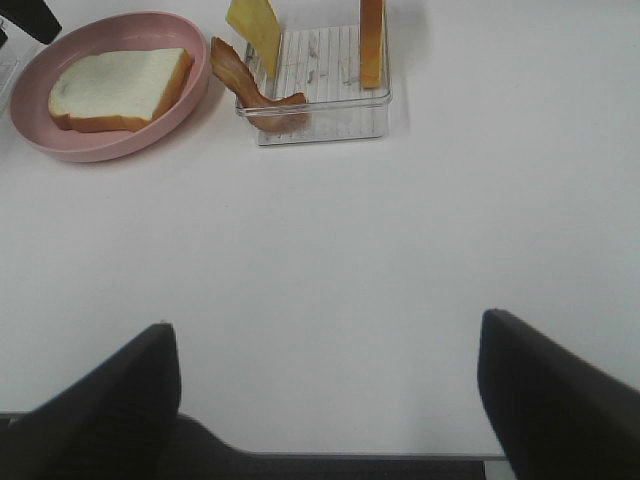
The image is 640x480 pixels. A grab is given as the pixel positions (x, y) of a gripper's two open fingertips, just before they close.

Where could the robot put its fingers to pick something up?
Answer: [[270, 151], [293, 98]]

